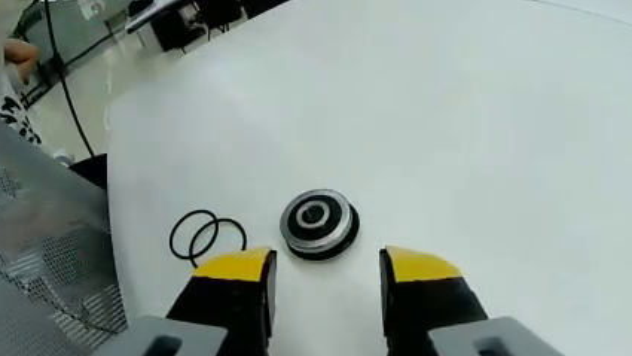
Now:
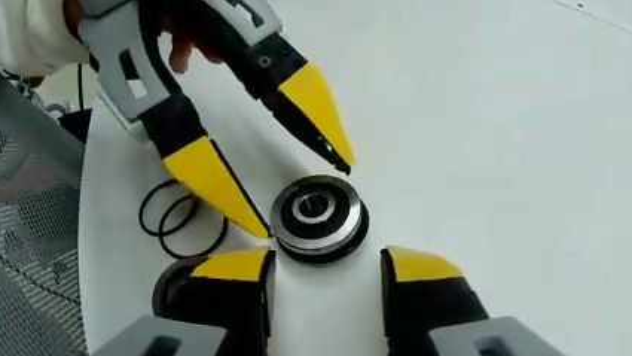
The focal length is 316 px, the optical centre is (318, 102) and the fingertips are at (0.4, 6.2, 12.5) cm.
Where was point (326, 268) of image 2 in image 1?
[325, 266]
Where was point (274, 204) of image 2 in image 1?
[282, 217]
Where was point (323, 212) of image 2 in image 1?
[320, 218]
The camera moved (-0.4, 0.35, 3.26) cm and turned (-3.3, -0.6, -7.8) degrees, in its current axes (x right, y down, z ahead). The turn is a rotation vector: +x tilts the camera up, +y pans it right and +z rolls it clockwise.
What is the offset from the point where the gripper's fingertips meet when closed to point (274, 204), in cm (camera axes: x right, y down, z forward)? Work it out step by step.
In image 1: (282, 217)
Lens distortion: too large to triangulate
Depth ≈ 14.1 cm
Right of the camera ≈ -2.0 cm
Down from the camera ≈ 4.7 cm
From the fingertips = (right, down, depth) − fingertips = (-2.0, 4.7, 14.1) − (0.4, 6.2, 12.5) = (-2.4, -1.5, 1.6) cm
Would closing now pinch that exact spot? no
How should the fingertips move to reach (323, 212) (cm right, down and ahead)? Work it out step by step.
In image 1: (320, 218)
Lens distortion: too large to triangulate
Depth ≈ 13.3 cm
Right of the camera ≈ 0.2 cm
Down from the camera ≈ 4.8 cm
From the fingertips = (right, down, depth) − fingertips = (0.2, 4.8, 13.3) − (0.4, 6.2, 12.5) = (-0.2, -1.4, 0.8) cm
Would closing now pinch that exact spot? maybe
